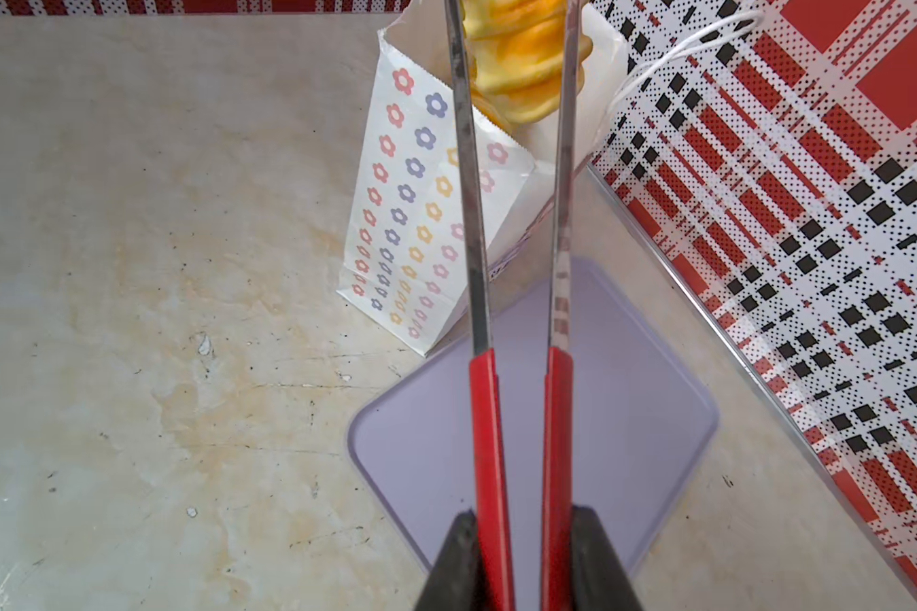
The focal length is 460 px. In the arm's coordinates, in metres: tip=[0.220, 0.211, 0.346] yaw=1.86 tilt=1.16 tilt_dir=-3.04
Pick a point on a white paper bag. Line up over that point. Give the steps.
White paper bag: at (404, 259)
Going straight down, the gripper lands at: (519, 549)
Error right in the picture ≈ -0.017 m
Error up in the picture ≈ 0.227 m
Picture right, in the arm's axes = (cos(yaw), sin(yaw)) = (cos(1.86), sin(1.86)) = (-0.285, 0.958)
Picture up, in the arm's axes = (-sin(yaw), cos(yaw)) = (-0.958, -0.285)
Move = error right × picture right + error up × picture up = -0.017 × (-0.285, 0.958) + 0.227 × (-0.958, -0.285) = (-0.213, -0.081) m
Goal = tip + move = (0.220, 0.211) + (-0.213, -0.081) = (0.007, 0.130) m
Distance to move = √((-0.213)² + (-0.081)²) = 0.228 m
Lined up to begin with (within 0.02 m)? 0.228 ≥ 0.02, so no
